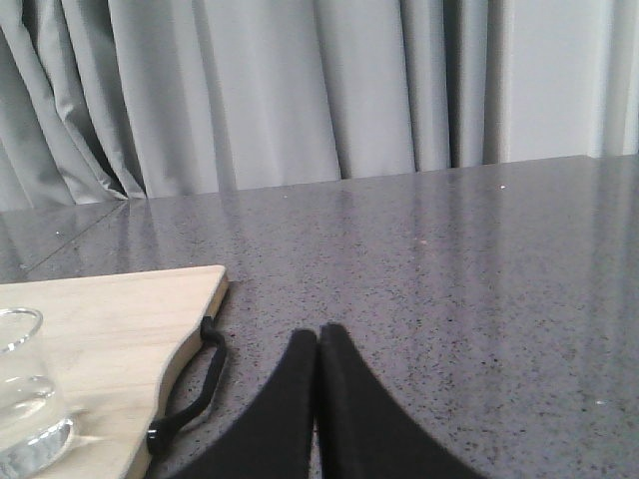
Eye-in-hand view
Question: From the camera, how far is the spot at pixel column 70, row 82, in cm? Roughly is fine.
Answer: ~66 cm.

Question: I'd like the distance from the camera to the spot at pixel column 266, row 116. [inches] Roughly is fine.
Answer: ~27 in.

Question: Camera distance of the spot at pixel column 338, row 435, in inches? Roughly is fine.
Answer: ~3 in.

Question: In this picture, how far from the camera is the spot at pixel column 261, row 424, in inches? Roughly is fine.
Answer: ~3 in.

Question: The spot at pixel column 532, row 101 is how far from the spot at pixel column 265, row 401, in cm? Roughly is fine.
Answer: ~70 cm.

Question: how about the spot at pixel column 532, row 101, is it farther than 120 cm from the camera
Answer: No.

